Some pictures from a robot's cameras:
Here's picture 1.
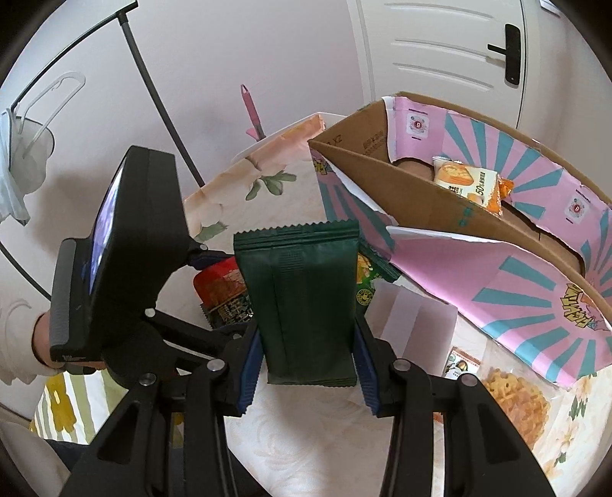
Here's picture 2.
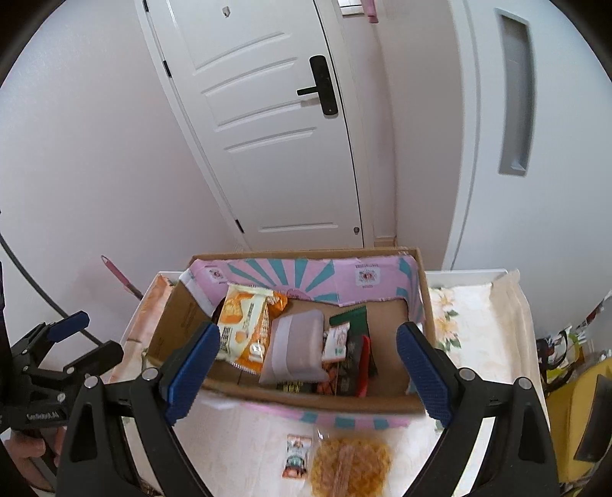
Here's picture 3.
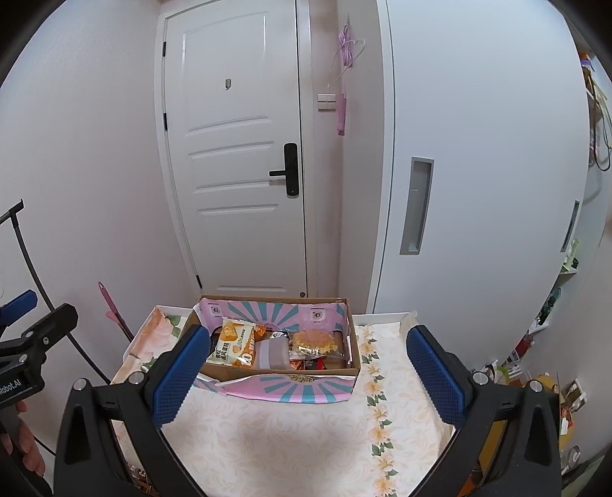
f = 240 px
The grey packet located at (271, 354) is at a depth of 409 mm.
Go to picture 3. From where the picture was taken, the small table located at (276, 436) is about 308 mm away.
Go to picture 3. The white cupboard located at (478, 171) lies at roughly 351 mm from the camera.
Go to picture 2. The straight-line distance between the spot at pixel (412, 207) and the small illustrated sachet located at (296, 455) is 639 mm.
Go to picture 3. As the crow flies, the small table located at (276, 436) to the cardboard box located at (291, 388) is 94 mm.
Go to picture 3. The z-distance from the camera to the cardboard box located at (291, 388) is 344 mm.
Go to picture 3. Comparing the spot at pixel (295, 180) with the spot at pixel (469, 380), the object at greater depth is the spot at pixel (295, 180).
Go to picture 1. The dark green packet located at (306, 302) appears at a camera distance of 98 mm.
